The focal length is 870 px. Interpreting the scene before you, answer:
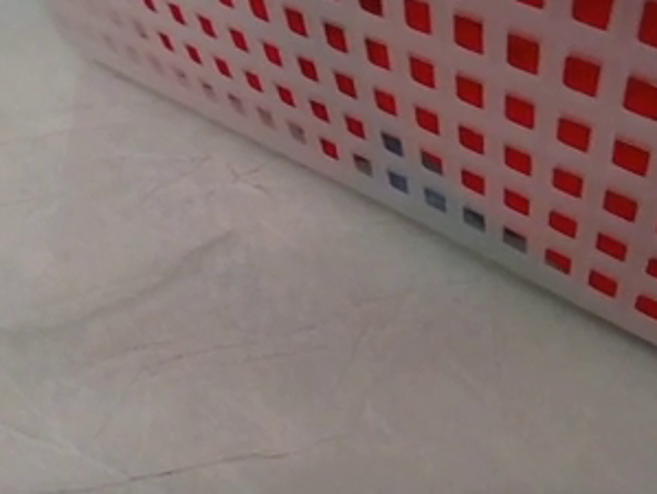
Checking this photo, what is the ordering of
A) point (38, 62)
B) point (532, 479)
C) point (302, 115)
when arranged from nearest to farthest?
point (532, 479) → point (302, 115) → point (38, 62)

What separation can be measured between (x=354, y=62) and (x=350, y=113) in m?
0.018

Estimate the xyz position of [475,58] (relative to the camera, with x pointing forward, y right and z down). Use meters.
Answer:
(0.171, 0.027, -0.035)

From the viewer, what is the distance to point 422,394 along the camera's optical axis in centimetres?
19.5

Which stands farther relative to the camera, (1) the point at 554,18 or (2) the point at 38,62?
(2) the point at 38,62

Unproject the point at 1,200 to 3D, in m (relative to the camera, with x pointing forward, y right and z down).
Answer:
(0.241, -0.094, -0.014)

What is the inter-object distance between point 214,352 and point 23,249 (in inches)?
2.58

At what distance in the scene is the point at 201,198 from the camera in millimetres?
242

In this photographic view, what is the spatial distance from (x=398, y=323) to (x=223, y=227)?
0.057m

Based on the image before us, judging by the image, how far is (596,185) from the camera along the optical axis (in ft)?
0.577

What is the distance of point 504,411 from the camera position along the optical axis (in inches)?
7.55

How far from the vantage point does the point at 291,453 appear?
18.3 centimetres

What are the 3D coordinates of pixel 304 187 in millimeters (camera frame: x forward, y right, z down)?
(245, -7, -16)

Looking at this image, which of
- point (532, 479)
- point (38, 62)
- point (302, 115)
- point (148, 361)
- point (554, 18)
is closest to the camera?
point (554, 18)

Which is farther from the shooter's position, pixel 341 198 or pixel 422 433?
pixel 341 198

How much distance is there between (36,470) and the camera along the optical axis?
0.178 m

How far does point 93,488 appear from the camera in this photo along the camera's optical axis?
6.91 inches

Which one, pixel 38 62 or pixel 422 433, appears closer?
pixel 422 433

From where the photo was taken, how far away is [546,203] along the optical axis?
0.190 metres

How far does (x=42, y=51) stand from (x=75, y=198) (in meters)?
0.082

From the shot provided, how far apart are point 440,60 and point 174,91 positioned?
0.112 metres

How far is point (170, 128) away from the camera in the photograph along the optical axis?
0.265 metres

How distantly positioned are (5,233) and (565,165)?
0.478 feet
